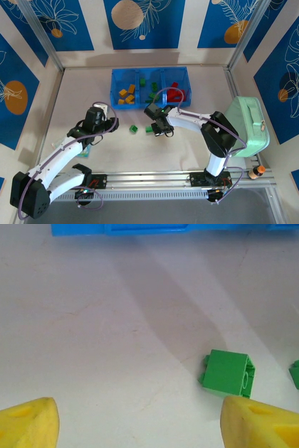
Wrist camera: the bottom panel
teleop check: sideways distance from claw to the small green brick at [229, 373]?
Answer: right: 6.8 centimetres
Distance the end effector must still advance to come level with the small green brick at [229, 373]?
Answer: 9.7 centimetres
